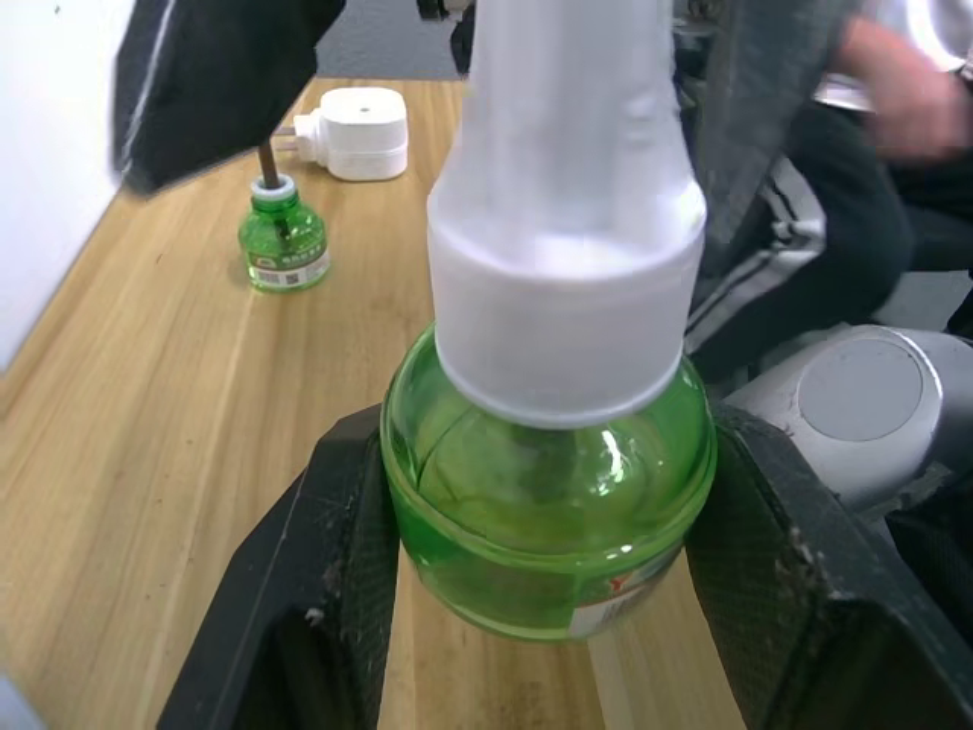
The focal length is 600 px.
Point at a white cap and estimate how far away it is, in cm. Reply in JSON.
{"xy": [569, 209], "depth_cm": 5.1}
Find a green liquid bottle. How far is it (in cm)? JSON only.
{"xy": [538, 531], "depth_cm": 6.4}
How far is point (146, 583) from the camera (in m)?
0.19
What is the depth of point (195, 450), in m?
0.22
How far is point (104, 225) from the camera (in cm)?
31.7
